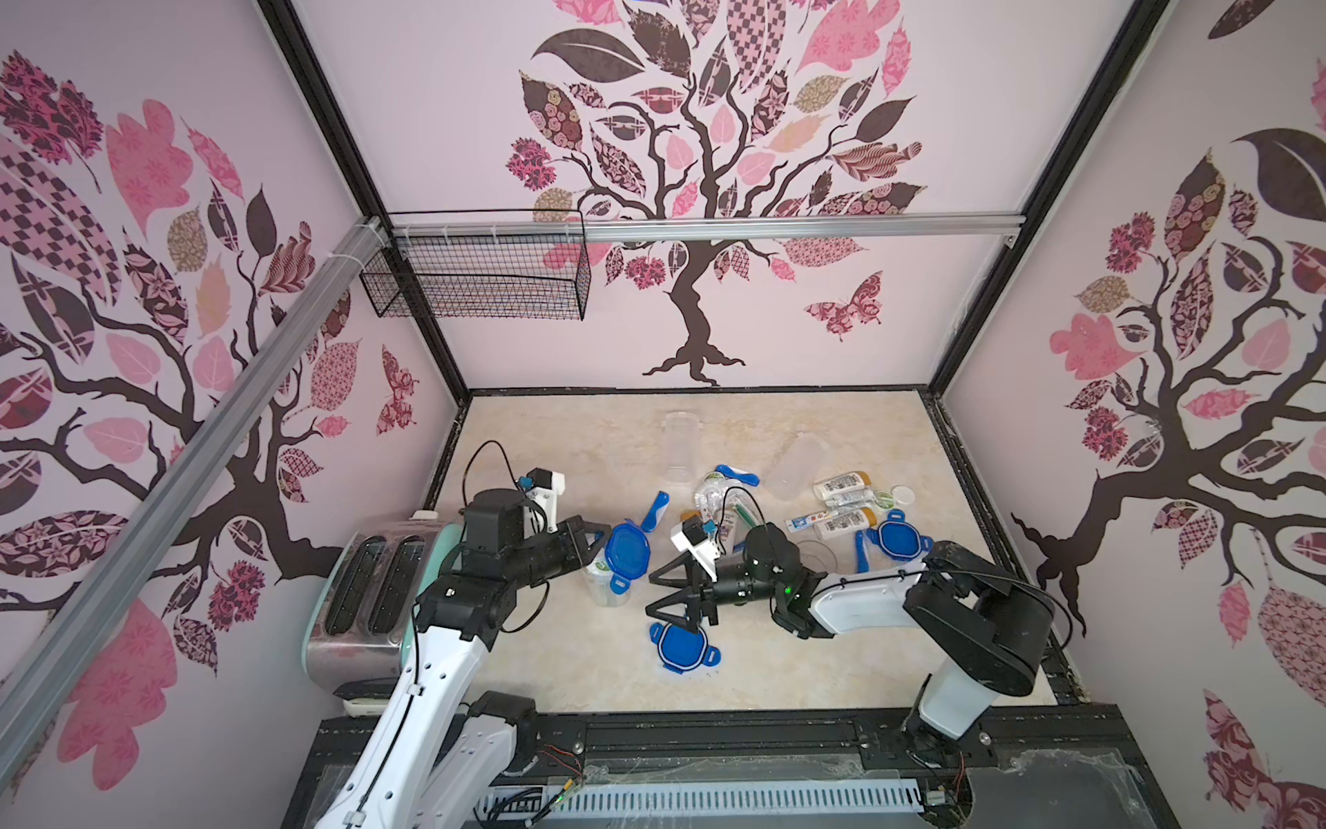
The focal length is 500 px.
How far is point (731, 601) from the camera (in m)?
0.72
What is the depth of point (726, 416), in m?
1.19
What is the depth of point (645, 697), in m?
0.80
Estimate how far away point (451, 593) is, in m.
0.52
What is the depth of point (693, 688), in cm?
81.5
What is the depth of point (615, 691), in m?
0.81
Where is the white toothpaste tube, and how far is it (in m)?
(793, 524), 0.996 m
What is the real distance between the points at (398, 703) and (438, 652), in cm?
5.1
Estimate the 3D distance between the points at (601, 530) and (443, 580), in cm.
24.3
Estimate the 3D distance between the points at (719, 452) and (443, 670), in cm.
74.1
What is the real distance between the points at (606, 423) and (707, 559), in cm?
54.5
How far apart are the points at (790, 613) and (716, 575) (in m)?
0.11
